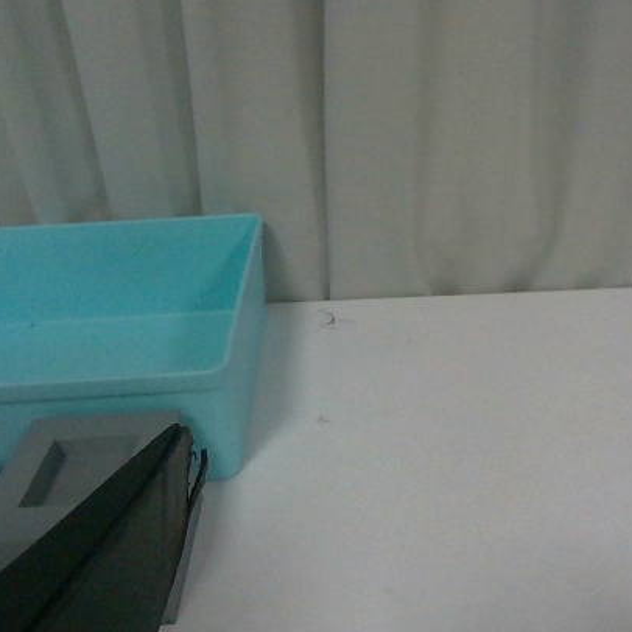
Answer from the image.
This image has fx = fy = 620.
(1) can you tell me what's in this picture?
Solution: a light blue open bin sits on a white table in front of a pale curtain, with grey and black gripper-like parts at the lower left.
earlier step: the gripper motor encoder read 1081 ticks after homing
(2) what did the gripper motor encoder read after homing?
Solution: 1081 ticks
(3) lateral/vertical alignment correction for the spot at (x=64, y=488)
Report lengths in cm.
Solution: 18 cm to the left; 20 cm down
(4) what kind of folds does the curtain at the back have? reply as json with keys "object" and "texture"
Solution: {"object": "curtain", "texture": "soft vertical folds"}
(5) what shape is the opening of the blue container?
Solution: rectangular
